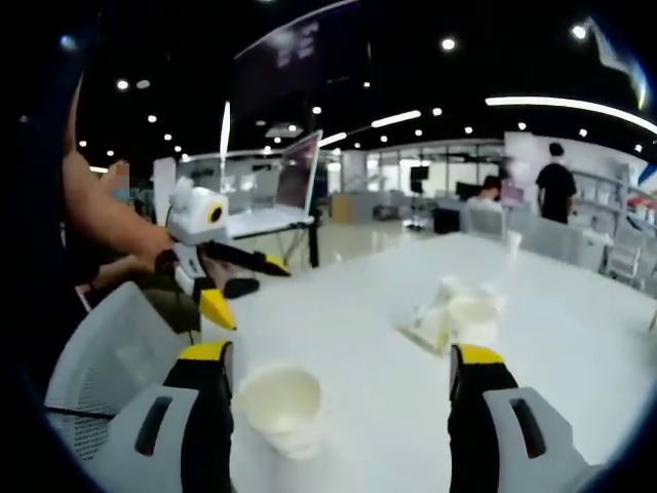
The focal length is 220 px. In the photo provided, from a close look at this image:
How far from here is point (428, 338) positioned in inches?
11.43

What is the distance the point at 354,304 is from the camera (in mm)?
448

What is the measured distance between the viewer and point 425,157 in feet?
16.962

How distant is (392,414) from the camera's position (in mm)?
195

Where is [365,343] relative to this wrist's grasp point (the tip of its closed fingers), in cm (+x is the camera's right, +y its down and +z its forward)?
(3.3, 9.6, 20.0)

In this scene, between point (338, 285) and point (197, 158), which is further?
point (197, 158)

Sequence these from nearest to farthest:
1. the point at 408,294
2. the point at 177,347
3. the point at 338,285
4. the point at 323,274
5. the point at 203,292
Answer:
the point at 203,292, the point at 177,347, the point at 408,294, the point at 338,285, the point at 323,274

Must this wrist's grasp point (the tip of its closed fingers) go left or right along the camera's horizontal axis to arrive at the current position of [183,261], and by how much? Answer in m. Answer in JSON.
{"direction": "left", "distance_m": 0.195}

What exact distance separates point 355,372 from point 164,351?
0.269 metres

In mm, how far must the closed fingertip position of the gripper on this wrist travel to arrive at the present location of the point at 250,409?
105

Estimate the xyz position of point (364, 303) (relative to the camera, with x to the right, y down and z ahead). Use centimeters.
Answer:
(5.6, 11.3, 45.0)

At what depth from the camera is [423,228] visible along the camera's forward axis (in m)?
4.809

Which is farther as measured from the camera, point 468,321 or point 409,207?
point 409,207

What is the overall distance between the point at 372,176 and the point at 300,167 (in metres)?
5.381

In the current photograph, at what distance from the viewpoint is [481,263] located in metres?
0.634

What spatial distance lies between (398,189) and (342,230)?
208.7 cm

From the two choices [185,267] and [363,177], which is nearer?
[185,267]

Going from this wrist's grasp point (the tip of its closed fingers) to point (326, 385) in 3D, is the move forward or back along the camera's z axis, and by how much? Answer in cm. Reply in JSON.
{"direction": "forward", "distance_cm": 11.8}

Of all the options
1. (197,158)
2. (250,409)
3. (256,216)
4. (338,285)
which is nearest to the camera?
(250,409)

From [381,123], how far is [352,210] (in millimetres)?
2269

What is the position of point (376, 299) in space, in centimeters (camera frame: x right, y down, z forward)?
(8.3, 10.9, 46.7)

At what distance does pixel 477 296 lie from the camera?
0.315 m

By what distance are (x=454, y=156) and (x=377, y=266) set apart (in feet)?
18.660

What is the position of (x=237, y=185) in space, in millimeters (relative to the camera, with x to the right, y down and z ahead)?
(-2938, -1885, 5645)

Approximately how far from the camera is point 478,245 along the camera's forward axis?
844 millimetres

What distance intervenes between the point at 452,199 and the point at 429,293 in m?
4.672

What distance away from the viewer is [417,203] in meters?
5.450
